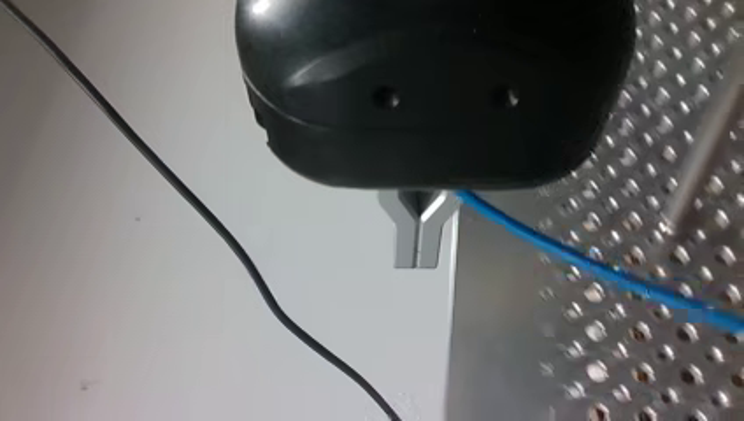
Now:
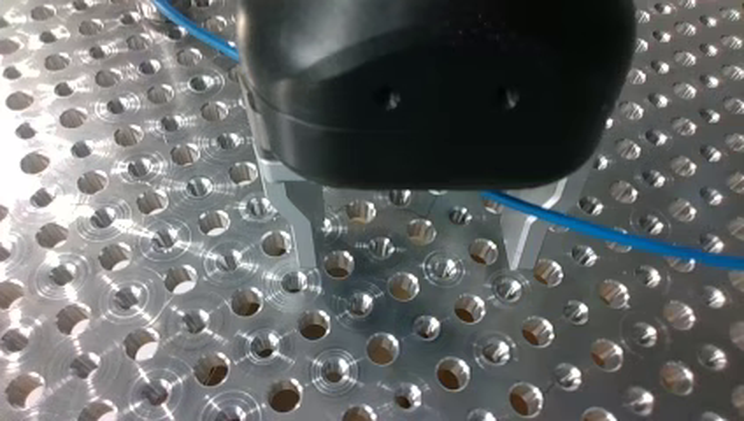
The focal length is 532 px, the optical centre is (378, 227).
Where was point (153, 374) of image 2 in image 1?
out of view
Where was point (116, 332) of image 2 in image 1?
out of view
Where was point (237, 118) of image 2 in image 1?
out of view
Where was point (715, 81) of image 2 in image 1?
out of view
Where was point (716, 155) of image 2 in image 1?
out of view
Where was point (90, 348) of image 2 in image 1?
out of view
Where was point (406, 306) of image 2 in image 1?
out of view
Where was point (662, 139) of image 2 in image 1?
out of view
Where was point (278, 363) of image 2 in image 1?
out of view
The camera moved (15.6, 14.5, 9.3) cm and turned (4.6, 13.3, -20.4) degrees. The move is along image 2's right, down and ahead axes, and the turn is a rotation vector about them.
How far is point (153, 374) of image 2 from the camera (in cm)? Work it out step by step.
Same point in image 1: out of view, so can't triangulate
Estimated depth ≈ 13.8 cm
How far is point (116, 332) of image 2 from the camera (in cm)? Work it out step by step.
Same point in image 1: out of view, so can't triangulate
Estimated depth ≈ 14.3 cm
